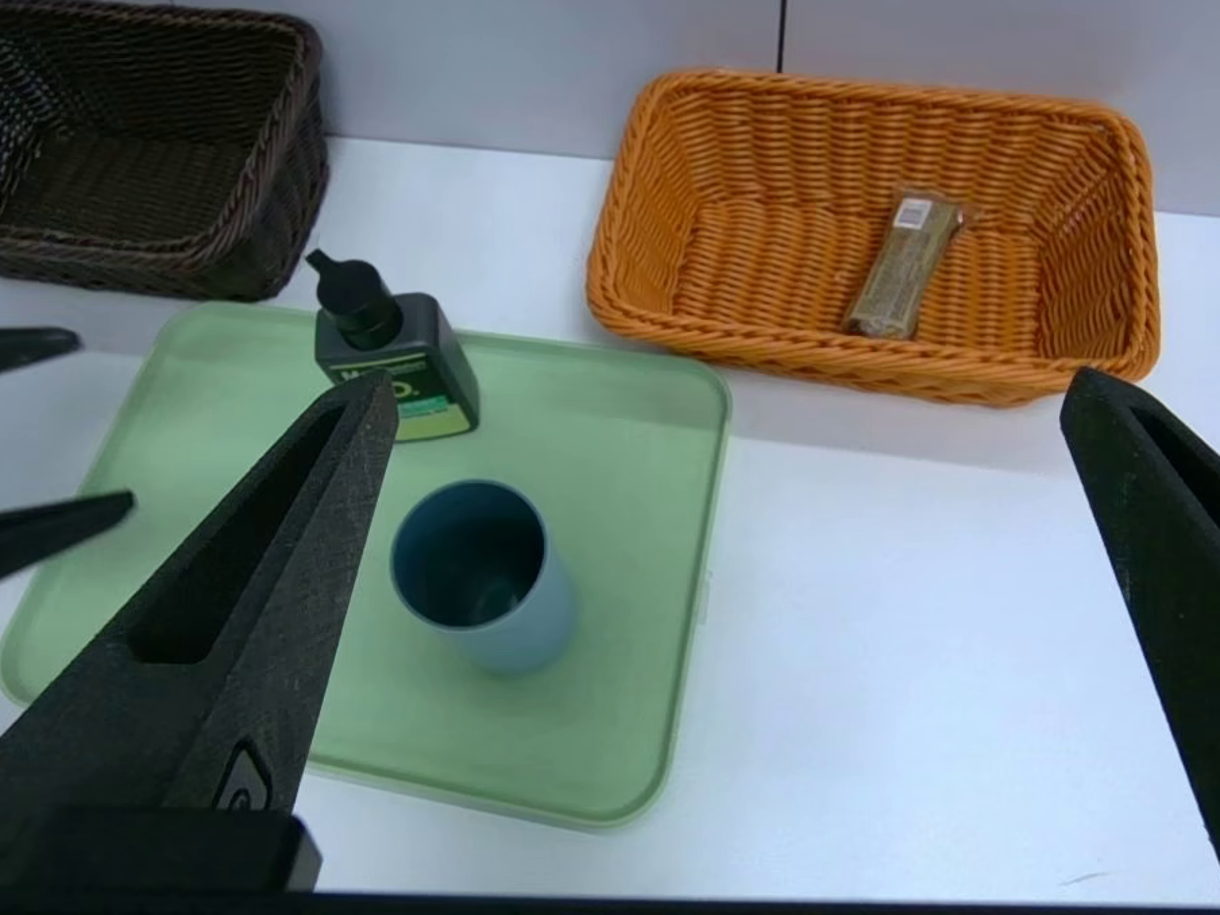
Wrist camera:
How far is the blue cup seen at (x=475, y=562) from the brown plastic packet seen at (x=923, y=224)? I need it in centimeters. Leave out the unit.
32.8
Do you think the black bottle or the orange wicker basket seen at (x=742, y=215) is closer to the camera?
black bottle
